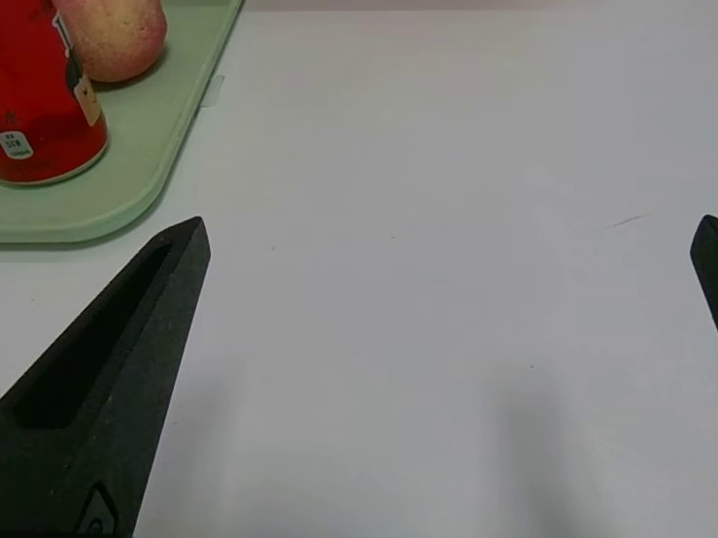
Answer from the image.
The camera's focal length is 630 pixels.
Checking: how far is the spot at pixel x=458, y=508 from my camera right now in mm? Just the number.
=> 173
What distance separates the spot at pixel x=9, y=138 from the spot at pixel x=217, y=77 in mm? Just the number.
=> 123
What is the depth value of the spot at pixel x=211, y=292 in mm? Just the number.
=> 236
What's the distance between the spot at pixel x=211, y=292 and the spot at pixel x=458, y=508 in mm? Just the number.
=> 118
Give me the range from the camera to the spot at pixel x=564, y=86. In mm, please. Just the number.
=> 329
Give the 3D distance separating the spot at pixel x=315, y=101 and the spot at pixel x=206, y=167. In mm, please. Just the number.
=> 72
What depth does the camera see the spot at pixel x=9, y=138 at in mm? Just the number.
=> 263
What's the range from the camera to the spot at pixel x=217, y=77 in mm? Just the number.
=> 354
